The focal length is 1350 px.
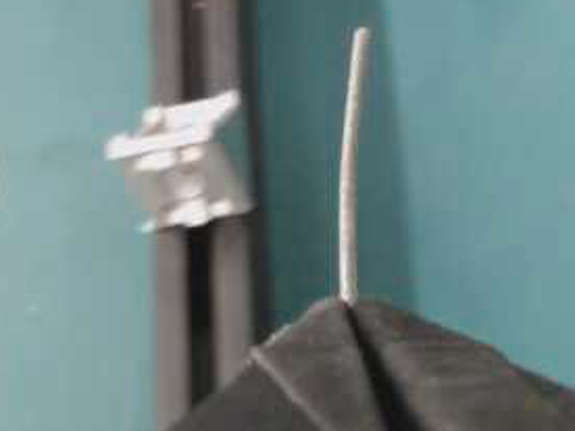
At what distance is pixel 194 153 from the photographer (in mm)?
246

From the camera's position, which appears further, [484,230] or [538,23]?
[538,23]

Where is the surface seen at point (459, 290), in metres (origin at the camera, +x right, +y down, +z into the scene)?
(0.036, 0.016, 0.287)

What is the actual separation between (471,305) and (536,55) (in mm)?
64

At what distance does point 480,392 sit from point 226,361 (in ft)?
0.468

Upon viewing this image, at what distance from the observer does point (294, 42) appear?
1.088 ft

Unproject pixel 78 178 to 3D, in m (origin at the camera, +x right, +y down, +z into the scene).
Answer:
(-0.051, -0.009, 0.327)

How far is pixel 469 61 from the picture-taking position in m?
0.316

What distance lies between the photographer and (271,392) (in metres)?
0.116

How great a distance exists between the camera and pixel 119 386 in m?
0.295

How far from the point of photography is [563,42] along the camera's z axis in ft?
1.026

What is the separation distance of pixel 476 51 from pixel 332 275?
65mm

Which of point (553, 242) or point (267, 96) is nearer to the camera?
point (553, 242)

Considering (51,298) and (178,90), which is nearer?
(178,90)

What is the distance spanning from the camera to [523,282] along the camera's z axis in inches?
11.19

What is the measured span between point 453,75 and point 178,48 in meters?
0.067

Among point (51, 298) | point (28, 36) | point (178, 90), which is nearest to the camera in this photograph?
point (178, 90)

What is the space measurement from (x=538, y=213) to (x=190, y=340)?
8.5 centimetres

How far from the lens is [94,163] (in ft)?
1.077

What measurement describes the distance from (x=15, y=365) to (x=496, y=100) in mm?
124

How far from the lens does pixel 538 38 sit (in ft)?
1.034

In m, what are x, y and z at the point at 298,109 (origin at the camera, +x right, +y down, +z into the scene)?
(0.003, -0.025, 0.321)

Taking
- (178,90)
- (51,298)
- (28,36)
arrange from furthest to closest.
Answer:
(28,36), (51,298), (178,90)
